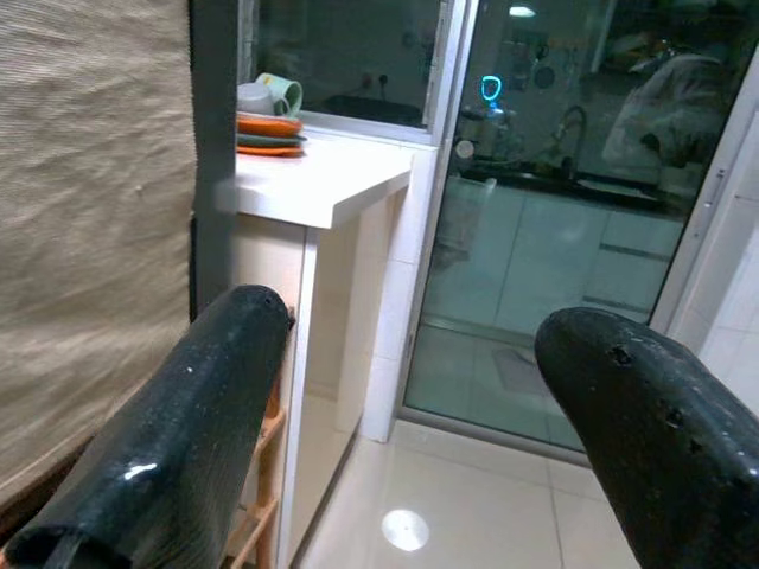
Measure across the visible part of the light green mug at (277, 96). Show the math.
Real size ≈ 6.3 cm
Edge pixels: (274, 108), (283, 79)
Size in pixels = sqrt((283 - 274)^2 + (108 - 79)^2) = 30 px
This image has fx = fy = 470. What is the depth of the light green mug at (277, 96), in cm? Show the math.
Depth = focal length * real size / size in pixels = 470 * 6.3 / 30 = 98.7 cm
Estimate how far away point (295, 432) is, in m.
0.739
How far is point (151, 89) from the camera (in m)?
0.336
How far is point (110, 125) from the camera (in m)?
0.307
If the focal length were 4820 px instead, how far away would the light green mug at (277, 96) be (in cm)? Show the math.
Depth = focal length * real size / size in pixels = 4820 * 6.3 / 30 = 1012.2 cm
